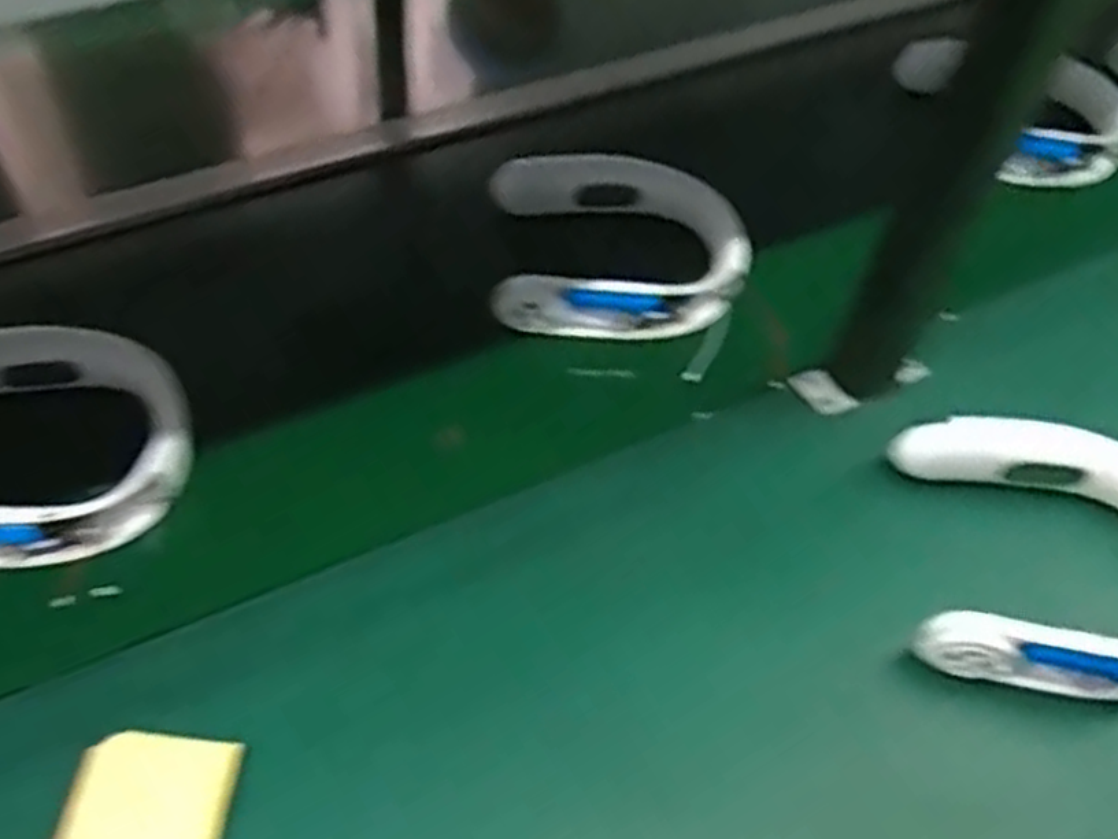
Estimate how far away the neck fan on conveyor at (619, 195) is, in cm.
88.1
